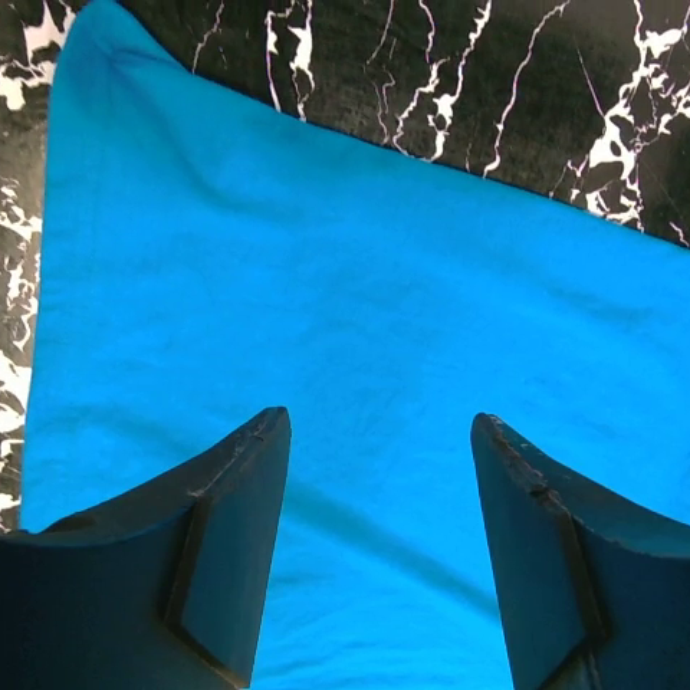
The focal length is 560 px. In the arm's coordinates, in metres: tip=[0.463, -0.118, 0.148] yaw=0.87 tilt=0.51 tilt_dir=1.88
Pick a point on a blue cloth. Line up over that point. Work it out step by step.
Blue cloth: pixel (247, 259)
Going straight down, the gripper lands at: (304, 274)
Offset right in the image ≈ -0.025 m
Offset up in the image ≈ 0.009 m
Image right, in the arm's axes = (cos(yaw), sin(yaw)) = (cos(0.87), sin(0.87)) = (0.645, 0.764)
Image up, in the arm's axes = (-sin(yaw), cos(yaw)) = (-0.764, 0.645)
Move = offset right × image right + offset up × image up = -0.025 × (0.645, 0.764) + 0.009 × (-0.764, 0.645) = (-0.023, -0.013) m
Target = tip + move = (0.463, -0.118) + (-0.023, -0.013) = (0.440, -0.131) m
Distance to move = √((-0.023)² + (-0.013)²) = 0.026 m
Lined up already (within 0.02 m)? 0.026 ≥ 0.02, so no
